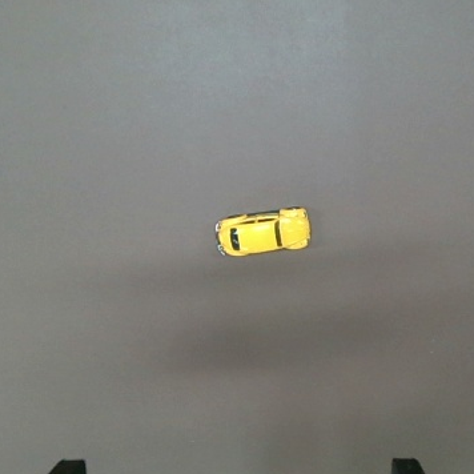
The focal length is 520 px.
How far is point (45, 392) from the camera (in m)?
0.666
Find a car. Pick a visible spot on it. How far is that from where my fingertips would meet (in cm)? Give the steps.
Where the fingertips would meet: pixel (240, 467), depth ≈ 16.4 cm
Car: pixel (262, 232), depth ≈ 58.2 cm
Forward = object depth - fingertip depth = 58.2 - 16.4 = 41.8 cm
Right of the fingertips ≈ -0.1 cm
Down from the fingertips ≈ -10.7 cm
Straight-line distance = sqrt(forward^2 + right^2 + down^2) = sqrt(41.8^2 + (-0.1)^2 + (-10.7)^2) = 43.1 cm
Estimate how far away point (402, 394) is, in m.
0.674
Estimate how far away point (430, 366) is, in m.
0.664
